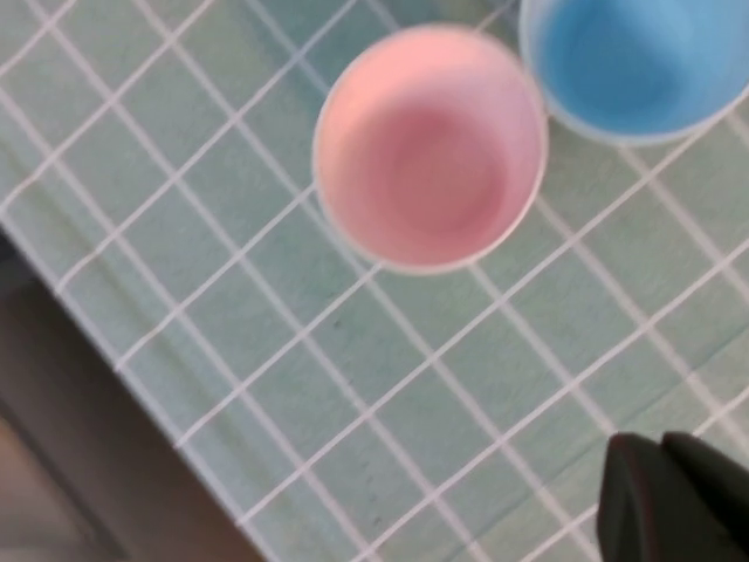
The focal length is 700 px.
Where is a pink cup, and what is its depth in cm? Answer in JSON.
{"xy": [430, 145], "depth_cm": 32.1}
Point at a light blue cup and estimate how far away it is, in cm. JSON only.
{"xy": [638, 64], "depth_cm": 30.6}
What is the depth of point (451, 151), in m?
0.320
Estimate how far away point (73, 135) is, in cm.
35.7
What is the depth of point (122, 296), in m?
0.356
